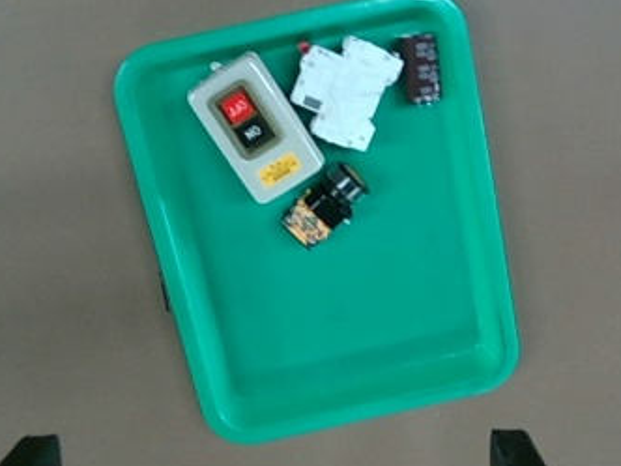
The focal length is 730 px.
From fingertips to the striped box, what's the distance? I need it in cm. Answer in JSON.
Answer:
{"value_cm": null}
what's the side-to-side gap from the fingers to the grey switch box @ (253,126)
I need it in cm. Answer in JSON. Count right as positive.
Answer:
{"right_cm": -4.1}
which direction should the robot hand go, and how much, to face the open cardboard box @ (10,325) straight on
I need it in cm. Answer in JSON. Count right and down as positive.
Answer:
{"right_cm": null, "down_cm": null}
